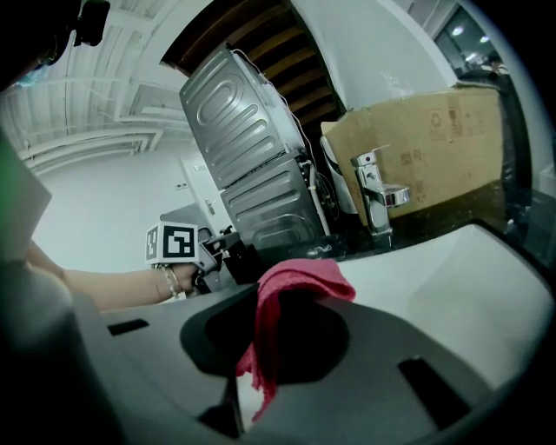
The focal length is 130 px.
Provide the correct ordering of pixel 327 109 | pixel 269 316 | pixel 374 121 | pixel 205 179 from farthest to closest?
pixel 205 179 → pixel 327 109 → pixel 374 121 → pixel 269 316

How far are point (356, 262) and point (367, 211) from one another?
11.3 cm

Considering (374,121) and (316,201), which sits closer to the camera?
(374,121)

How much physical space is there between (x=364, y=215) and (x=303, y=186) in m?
0.282

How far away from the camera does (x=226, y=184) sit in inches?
28.49

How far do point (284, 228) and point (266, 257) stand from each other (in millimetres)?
305

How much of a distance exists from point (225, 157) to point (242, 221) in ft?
1.238

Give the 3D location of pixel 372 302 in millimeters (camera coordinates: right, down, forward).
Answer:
(144, 116, 142)

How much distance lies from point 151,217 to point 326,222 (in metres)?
2.121

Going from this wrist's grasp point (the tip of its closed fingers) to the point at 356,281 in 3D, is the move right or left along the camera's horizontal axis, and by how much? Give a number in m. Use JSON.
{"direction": "right", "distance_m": 0.153}

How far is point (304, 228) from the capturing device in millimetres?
638

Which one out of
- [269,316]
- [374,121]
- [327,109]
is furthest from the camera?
[327,109]

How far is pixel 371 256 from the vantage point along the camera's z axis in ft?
0.705

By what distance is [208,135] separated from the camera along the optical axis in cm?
63.9

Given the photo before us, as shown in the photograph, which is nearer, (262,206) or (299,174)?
(299,174)

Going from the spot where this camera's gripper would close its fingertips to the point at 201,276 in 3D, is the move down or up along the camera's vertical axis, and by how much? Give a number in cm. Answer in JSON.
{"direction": "down", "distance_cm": 4.9}

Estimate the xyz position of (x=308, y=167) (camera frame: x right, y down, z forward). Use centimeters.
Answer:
(18.4, -26.6, 60.5)

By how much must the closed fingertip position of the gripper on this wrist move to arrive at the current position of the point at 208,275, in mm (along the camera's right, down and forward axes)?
(-111, 51, 118)

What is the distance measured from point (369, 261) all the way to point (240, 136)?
713mm

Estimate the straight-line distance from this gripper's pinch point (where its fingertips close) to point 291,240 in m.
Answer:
0.596

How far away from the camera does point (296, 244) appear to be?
1.254ft

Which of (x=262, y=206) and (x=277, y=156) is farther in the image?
(x=262, y=206)

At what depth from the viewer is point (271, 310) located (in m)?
0.088

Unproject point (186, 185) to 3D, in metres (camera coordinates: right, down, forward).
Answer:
(-1.501, -0.632, 2.046)

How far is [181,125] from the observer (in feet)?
5.160

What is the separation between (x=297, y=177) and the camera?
565 mm

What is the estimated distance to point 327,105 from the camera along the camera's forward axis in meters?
1.468
